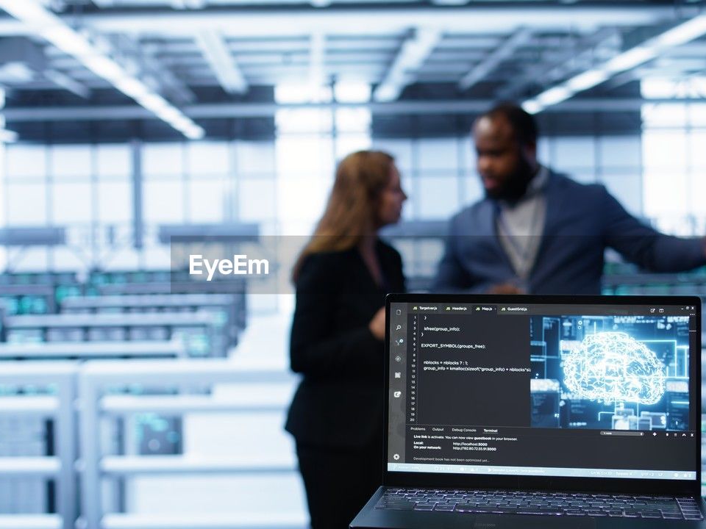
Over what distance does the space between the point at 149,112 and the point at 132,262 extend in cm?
430

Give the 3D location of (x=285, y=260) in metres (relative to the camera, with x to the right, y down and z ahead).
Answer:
(-0.16, -0.01, 1.85)

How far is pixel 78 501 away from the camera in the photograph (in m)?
2.27

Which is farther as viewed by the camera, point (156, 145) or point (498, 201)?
point (156, 145)

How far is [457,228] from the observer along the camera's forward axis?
1.62 meters

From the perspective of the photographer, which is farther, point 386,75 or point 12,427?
point 386,75

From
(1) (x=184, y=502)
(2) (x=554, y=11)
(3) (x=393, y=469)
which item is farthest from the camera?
(2) (x=554, y=11)

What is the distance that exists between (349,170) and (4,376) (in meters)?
1.36

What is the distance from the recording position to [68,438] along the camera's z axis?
7.33 ft

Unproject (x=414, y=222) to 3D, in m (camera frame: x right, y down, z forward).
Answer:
(0.29, -0.19, 3.69)

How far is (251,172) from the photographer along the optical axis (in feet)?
13.3

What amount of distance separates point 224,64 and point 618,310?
423 cm

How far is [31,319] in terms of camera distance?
220 inches

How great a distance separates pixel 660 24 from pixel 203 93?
294cm

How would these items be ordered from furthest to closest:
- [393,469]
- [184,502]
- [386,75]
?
[386,75] → [184,502] → [393,469]

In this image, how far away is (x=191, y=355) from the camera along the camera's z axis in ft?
18.1

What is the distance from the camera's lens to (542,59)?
8.29m

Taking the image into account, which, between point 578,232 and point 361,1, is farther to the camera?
point 361,1

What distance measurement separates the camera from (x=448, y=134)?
256 inches

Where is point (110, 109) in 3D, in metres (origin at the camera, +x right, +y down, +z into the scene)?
(-1.59, -1.02, 5.10)

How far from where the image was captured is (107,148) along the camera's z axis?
15.1 feet

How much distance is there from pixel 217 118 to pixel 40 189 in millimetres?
1069

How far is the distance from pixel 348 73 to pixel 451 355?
196 inches
